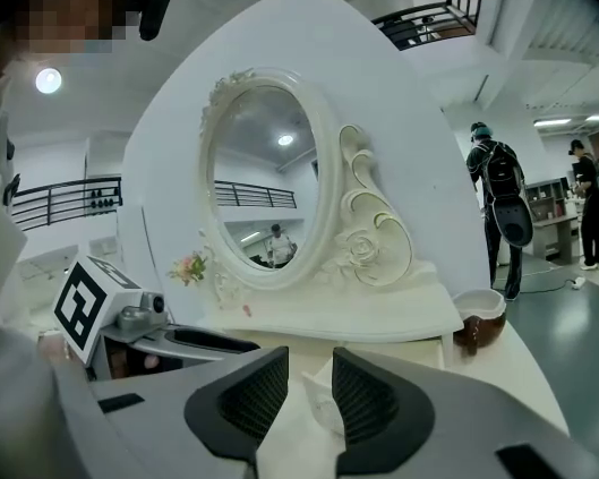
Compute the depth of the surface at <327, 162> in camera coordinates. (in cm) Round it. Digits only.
31
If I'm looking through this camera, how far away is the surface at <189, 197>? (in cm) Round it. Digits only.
65
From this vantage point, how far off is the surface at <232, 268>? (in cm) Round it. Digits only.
51
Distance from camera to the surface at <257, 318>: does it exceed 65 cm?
no
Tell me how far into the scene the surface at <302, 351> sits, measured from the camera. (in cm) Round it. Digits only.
33
